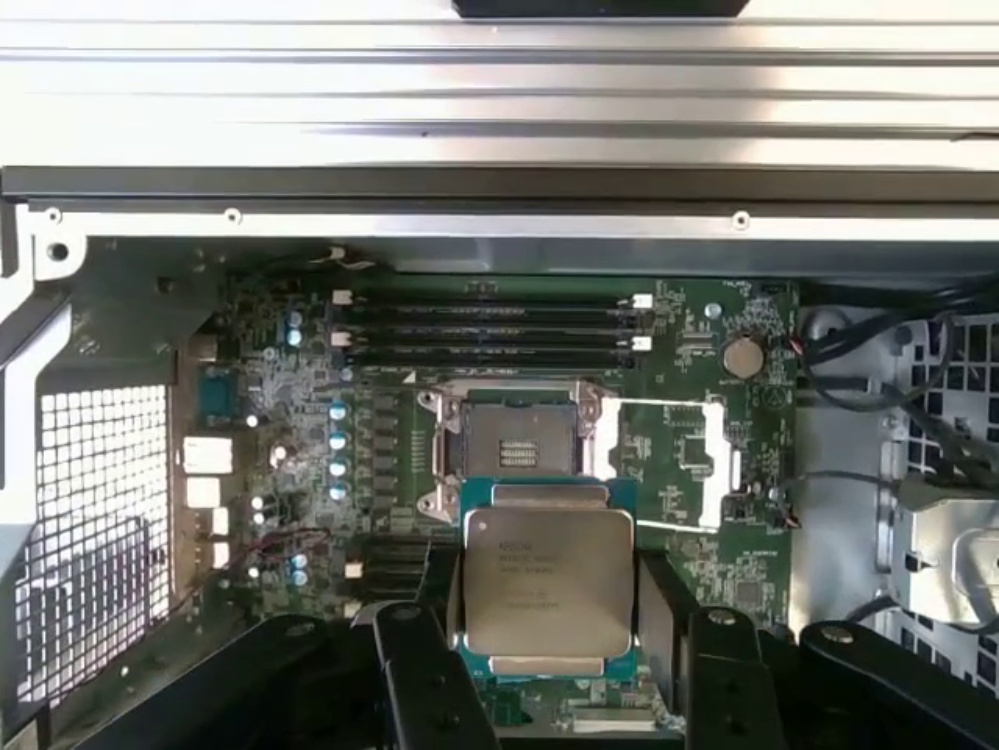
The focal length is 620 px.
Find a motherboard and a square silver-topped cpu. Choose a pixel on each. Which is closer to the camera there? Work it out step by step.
Motherboard: at (383, 386), depth ~ 32.0 cm
Square silver-topped cpu: at (550, 571), depth ~ 15.7 cm
Comparison: 15.7 < 32.0
Closer to the camera: square silver-topped cpu
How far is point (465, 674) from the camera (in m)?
0.090
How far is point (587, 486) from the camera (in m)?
0.166
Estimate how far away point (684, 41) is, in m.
0.325
